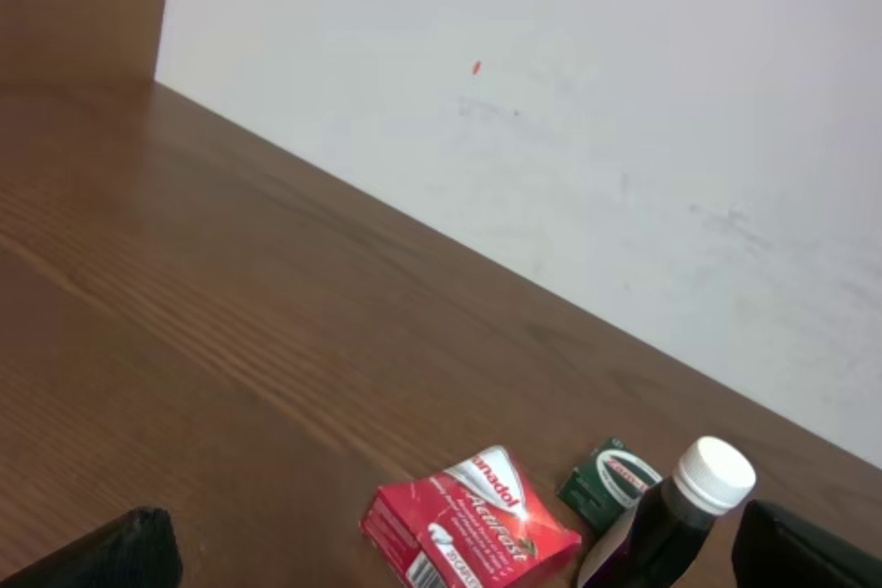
(1) To grab the green packet seen at (609, 480), should the gripper move toward the right or left side of the image?
Solution: Right.
(2) If the bottle seen at (642, 554) were pushed directly toward the centre of the photo, which way would it move in the image, right or left?
Solution: Left.
